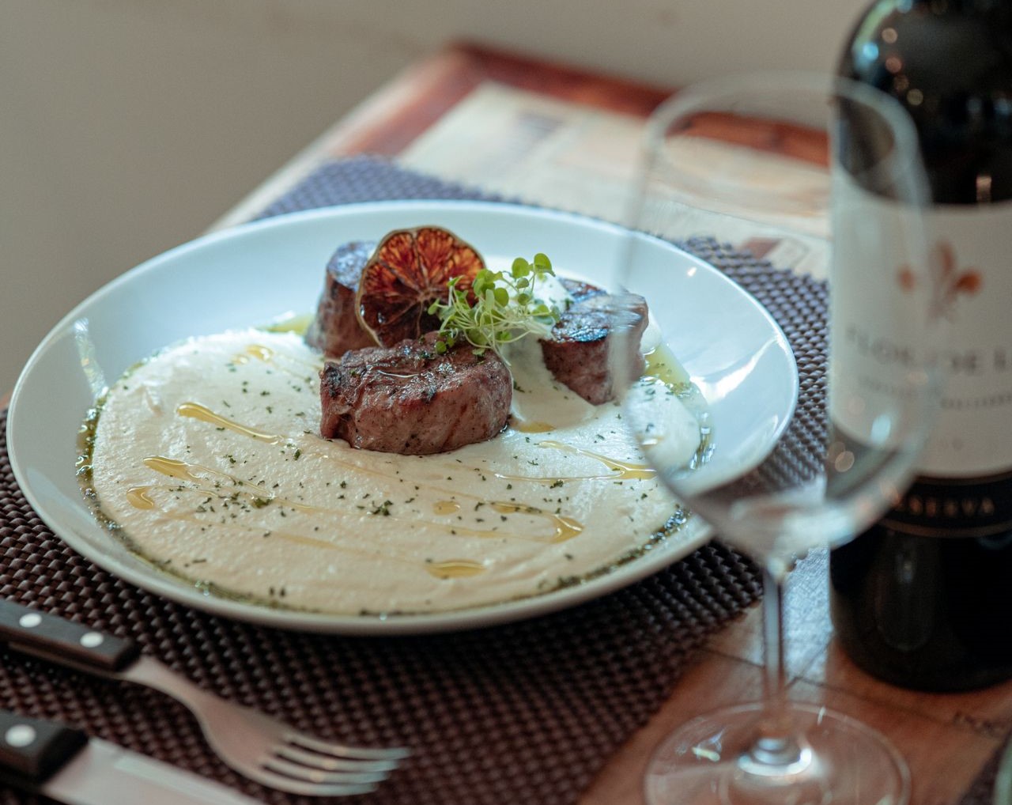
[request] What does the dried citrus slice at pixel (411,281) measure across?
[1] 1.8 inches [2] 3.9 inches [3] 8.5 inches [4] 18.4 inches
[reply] [1] 1.8 inches
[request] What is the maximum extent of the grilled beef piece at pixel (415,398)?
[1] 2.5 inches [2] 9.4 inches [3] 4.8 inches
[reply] [1] 2.5 inches
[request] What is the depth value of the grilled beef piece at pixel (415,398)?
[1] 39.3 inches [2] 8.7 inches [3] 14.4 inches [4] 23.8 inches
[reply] [4] 23.8 inches
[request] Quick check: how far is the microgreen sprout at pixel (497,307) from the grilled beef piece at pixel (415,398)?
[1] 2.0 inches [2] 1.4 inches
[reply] [1] 2.0 inches
